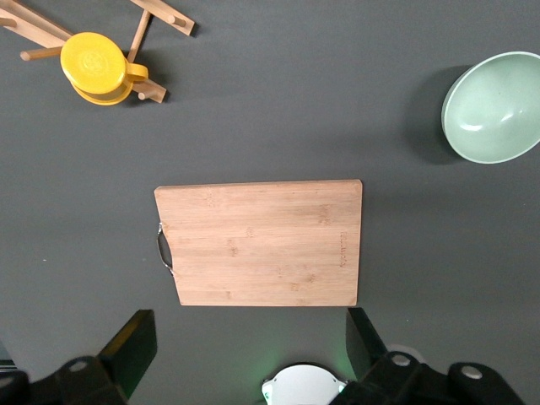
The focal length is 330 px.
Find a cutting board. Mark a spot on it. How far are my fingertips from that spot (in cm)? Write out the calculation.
Where the fingertips would meet: at (251, 329), depth ≈ 16.4 cm
Cutting board: at (251, 244), depth ≈ 55.3 cm
Forward = object depth − fingertip depth = 55.3 − 16.4 = 38.9 cm
Right of the fingertips ≈ -2.5 cm
Down from the fingertips ≈ 0.2 cm
Distance = √(forward² + right² + down²) = √(38.9² + (-2.5)² + 0.2²) = 39.0 cm
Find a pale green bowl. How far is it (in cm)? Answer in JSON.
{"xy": [492, 105], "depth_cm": 43.9}
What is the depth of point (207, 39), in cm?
44.3
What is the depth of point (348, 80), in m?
0.450
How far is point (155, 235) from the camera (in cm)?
57.7
